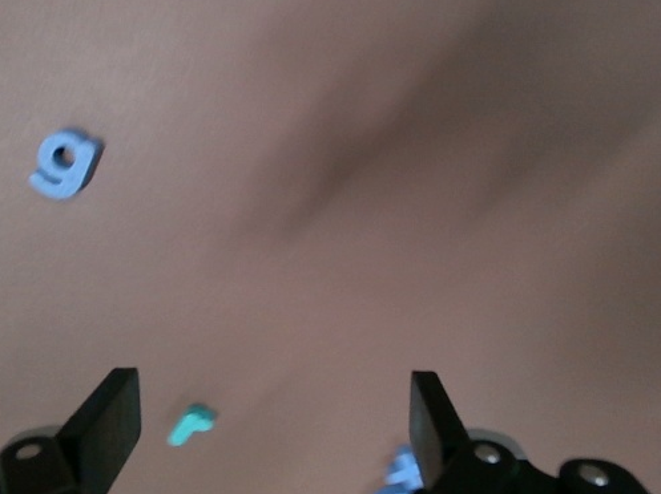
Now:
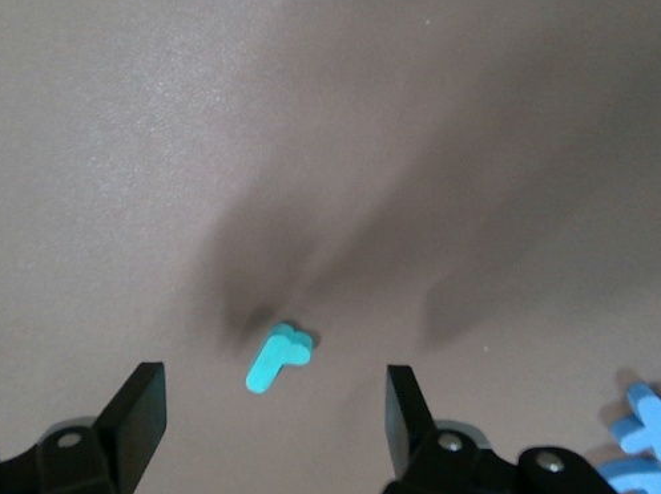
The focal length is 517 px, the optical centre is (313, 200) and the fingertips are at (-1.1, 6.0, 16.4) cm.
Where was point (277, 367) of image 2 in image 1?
[189, 432]
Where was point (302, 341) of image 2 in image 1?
[207, 417]
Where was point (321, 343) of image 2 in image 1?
[219, 417]
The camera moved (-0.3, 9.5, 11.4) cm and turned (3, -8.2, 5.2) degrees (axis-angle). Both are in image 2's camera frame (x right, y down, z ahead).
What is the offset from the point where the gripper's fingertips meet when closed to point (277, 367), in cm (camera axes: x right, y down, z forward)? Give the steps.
In image 1: (189, 432)
Lens distortion: small
Corrected for the turn = (189, 432) rotated by (-3, 8.2, -5.2) degrees = (286, 467)
Parallax in y = 467 - 367 = 100 px
Pixels from centre = 467 - 200 = 267 px
Depth = (focal length · move down - pixels from centre · move ahead) / parallax = (517 · 9.5 - 267 · 11.4) / 100 = (4911.5 - 3043.8) / 100 = 1867.7 / 100 = 18.7 cm
Right of the camera = (x - centre x) · depth / focal length = (277 - 313) · 18.7 / 517 = -1.3 cm
Down from the camera = (y - centre y) · depth / focal length = (367 - 200) · 18.7 / 517 = 6.0 cm
Offset = (right, down, depth) - fingertips = (-1.3, 6.0, 18.7) - (-1.1, 6.0, 16.4) = (-0.2, 0.0, 2.3) cm
Is that point where the fingertips would close? no
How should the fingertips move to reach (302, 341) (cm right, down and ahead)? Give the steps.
In image 1: (207, 417)
Lens distortion: small
Corrected for the turn = (207, 417) rotated by (-3, 8.2, -5.2) degrees = (302, 451)
Parallax in y = 451 - 341 = 110 px
Pixels from centre = 451 - 200 = 251 px
Depth = (focal length · move down - pixels from centre · move ahead) / parallax = (517 · 9.5 - 251 · 11.4) / 110 = (4911.5 - 2861.4) / 110 = 2050.1 / 110 = 18.6 cm
Right of the camera = (x - centre x) · depth / focal length = (302 - 313) · 18.6 / 517 = -0.4 cm
Down from the camera = (y - centre y) · depth / focal length = (341 - 200) · 18.6 / 517 = 5.1 cm
Offset = (right, down, depth) - fingertips = (-0.4, 5.1, 18.6) - (-1.1, 6.0, 16.4) = (0.7, -0.9, 2.2) cm
Is that point where the fingertips would close? no
